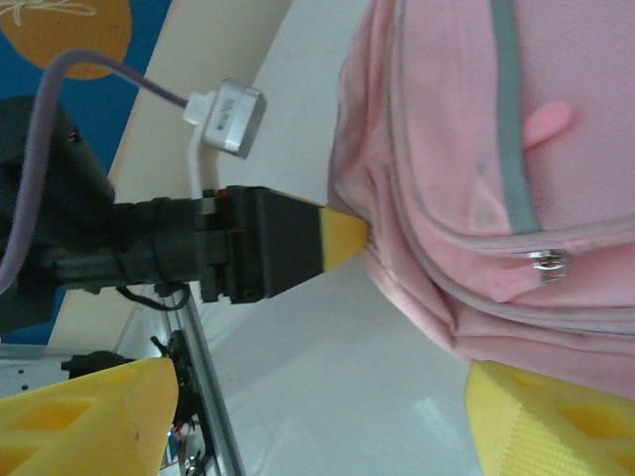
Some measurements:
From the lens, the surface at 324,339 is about 336 millimeters away.
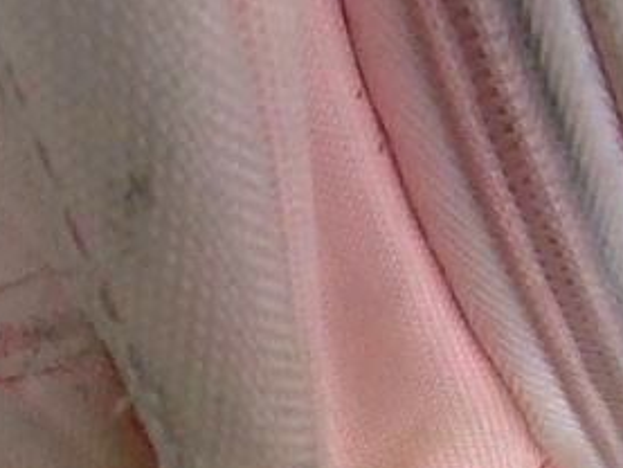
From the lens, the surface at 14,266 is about 84 millimeters away.
